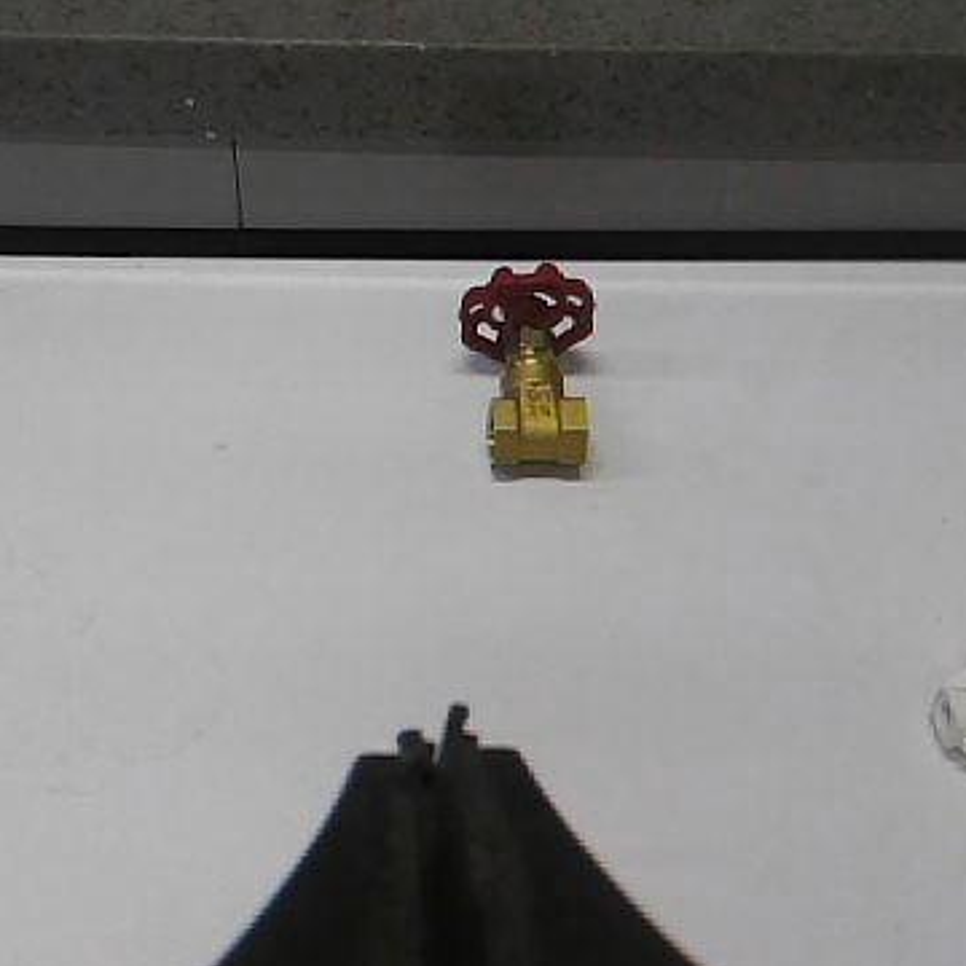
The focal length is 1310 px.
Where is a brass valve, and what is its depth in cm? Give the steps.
Location: (524, 320)
Edge pixels: (522, 464), (527, 273)
Size in pixels = √((527 - 522)² + (464 - 273)²) = 191 px
True size ≈ 7.3 cm
Distance from the camera = focal length · true size / size in pixels = 1310 · 7.3 / 191 = 50.1 cm
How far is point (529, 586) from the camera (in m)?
0.44
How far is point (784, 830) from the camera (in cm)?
37.6
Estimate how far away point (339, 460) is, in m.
0.48
